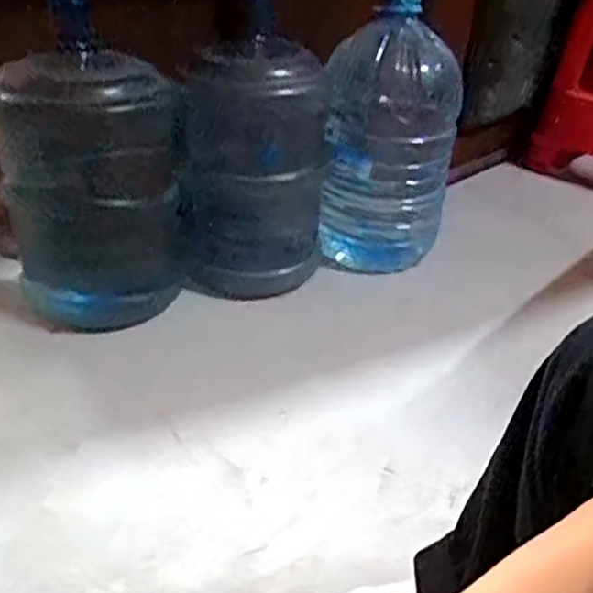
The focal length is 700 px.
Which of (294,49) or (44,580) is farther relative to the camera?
(294,49)

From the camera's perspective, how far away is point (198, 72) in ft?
3.315

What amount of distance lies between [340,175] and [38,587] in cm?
78.9

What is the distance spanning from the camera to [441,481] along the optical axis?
88.7cm

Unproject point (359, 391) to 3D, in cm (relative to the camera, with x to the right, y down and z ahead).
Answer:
(9.3, 14.0, 102.0)

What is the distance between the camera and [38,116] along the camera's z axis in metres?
0.996

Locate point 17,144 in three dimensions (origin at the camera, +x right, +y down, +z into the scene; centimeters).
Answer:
(-38.5, -20.9, 101.0)

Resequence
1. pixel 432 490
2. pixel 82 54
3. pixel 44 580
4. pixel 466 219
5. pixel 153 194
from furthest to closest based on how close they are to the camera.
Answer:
pixel 466 219 → pixel 153 194 → pixel 82 54 → pixel 432 490 → pixel 44 580

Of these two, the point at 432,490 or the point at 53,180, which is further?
the point at 53,180

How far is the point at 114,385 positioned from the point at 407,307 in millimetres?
656

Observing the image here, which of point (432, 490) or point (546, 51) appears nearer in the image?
point (432, 490)

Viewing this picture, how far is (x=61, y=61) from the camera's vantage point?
0.992 m

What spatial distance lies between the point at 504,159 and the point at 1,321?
124.1 centimetres

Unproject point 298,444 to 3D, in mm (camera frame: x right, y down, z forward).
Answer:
(3, 202, 943)

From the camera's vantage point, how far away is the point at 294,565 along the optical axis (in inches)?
30.26

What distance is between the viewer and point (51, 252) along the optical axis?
109.6 centimetres

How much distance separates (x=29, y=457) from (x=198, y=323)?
384 millimetres

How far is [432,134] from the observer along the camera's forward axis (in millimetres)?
1193

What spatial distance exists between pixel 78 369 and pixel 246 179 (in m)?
0.391

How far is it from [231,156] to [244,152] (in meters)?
0.020

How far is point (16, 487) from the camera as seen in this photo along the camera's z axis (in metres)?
0.847

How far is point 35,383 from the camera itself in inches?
40.21

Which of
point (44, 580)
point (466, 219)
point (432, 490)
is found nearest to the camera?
point (44, 580)
